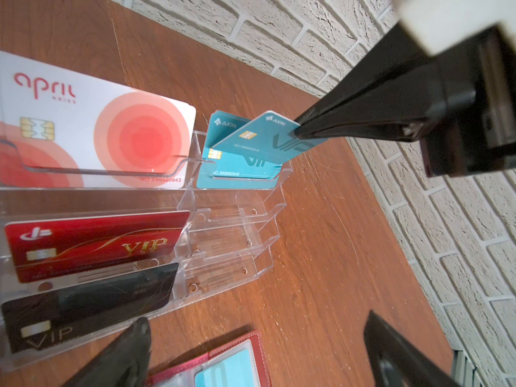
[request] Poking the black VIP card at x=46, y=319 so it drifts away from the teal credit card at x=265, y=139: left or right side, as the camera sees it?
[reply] right
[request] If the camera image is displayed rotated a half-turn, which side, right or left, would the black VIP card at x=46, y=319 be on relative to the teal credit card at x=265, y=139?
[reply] right
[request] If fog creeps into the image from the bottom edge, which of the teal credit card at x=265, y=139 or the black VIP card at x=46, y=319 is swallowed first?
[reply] the black VIP card
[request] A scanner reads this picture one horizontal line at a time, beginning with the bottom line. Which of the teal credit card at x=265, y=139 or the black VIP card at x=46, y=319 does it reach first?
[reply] the black VIP card
